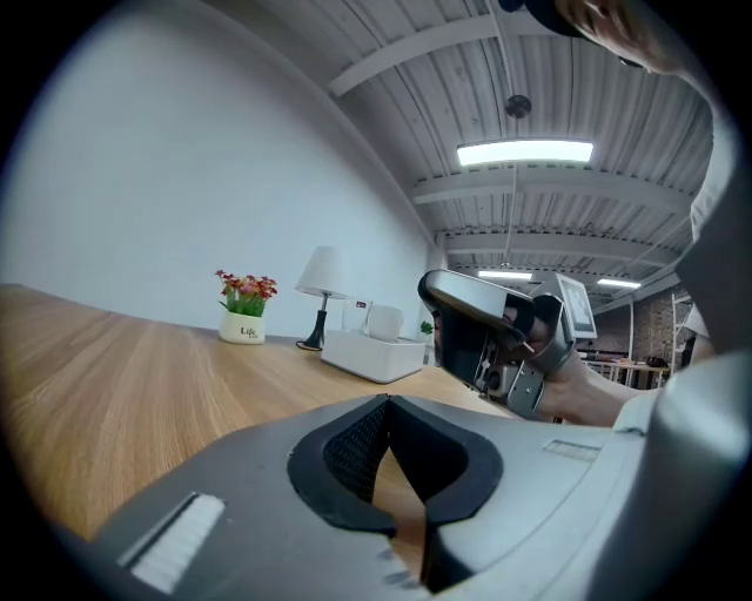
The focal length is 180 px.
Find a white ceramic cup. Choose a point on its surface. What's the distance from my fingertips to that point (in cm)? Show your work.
Where the fingertips would meet: pixel (389, 382), depth: about 11.0 cm
White ceramic cup: pixel (384, 319), depth: about 38.7 cm
Forward = object depth - fingertip depth = 38.7 - 11.0 = 27.7 cm
Right of the fingertips: about 0.7 cm
Down from the fingertips: about -1.2 cm
Total distance = sqrt(forward^2 + right^2 + down^2) = sqrt(27.7^2 + 0.7^2 + (-1.2)^2) = 27.7 cm
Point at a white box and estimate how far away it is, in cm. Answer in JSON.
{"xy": [374, 359], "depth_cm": 35.2}
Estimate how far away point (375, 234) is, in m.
1.782
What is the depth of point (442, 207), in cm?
256.4
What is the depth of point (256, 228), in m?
0.862
